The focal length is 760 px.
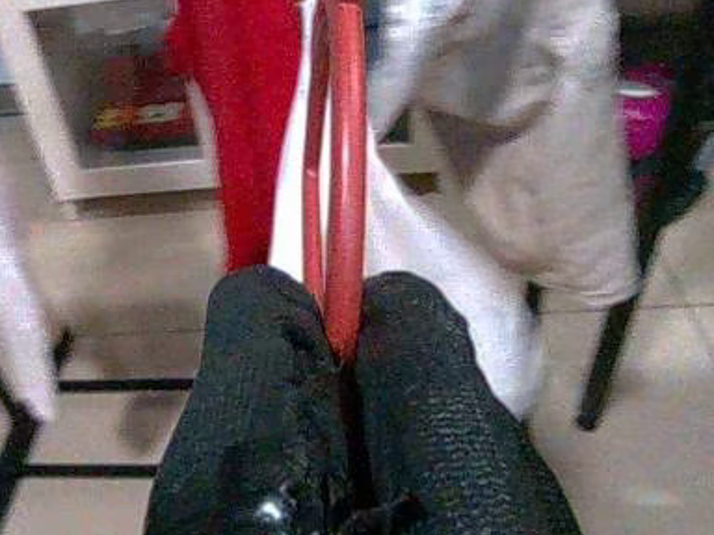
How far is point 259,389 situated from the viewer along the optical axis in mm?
67

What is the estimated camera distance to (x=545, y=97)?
1.793 feet

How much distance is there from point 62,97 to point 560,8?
0.907 meters

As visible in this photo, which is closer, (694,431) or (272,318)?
(272,318)

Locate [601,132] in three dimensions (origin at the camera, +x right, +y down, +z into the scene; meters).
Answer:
(0.172, -0.097, 0.550)

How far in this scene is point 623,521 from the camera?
2.884 feet

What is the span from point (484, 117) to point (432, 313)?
0.520 metres

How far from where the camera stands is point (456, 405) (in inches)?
2.69

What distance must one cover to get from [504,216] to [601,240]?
7.7 centimetres

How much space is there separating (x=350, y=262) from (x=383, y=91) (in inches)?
16.04

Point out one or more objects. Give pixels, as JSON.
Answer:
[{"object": "thin red hanger", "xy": [344, 160]}]

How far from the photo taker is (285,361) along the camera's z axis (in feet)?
0.232

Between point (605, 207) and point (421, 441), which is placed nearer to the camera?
point (421, 441)

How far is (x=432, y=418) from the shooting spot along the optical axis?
67mm

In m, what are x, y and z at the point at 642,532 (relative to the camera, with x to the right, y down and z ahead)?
(0.307, 0.287, 0.871)

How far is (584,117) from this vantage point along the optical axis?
543 millimetres

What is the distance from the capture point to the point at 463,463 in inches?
2.49

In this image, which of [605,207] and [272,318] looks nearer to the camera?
[272,318]
